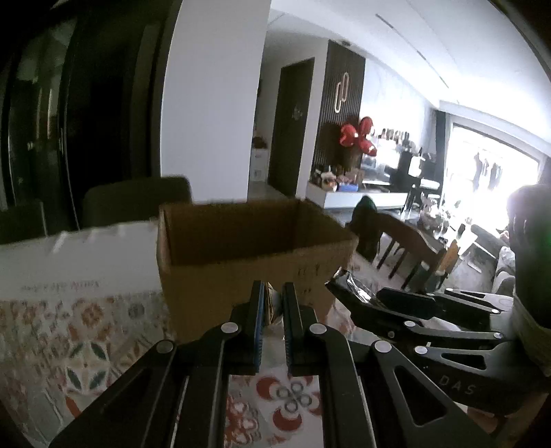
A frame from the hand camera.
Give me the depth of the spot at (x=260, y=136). 141.5 inches.
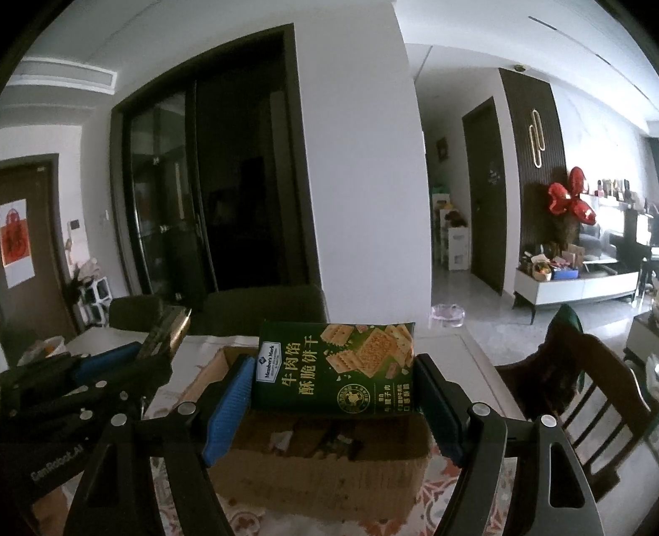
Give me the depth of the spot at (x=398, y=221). 49.3 inches.
